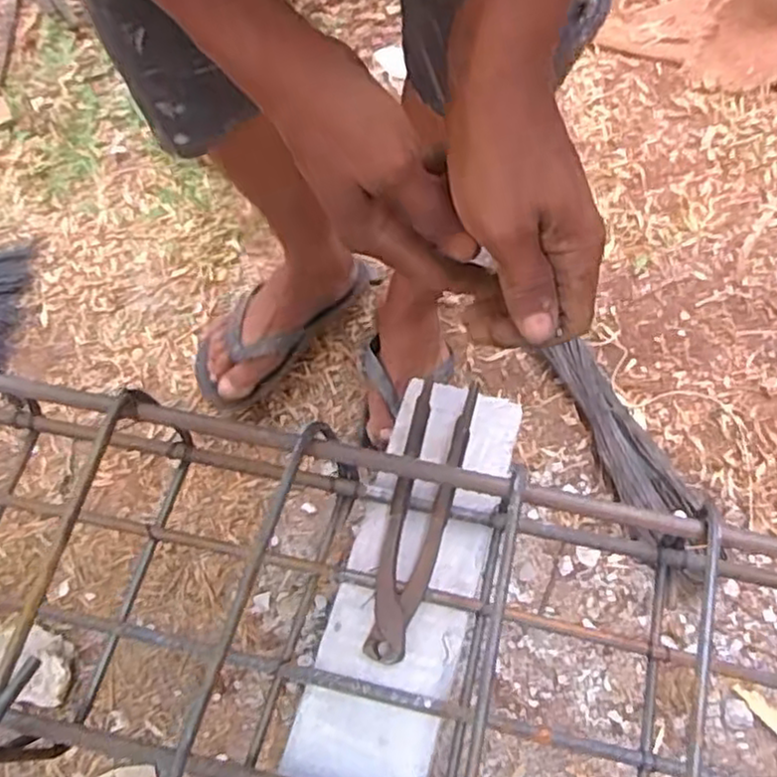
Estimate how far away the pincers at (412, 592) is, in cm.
53.3
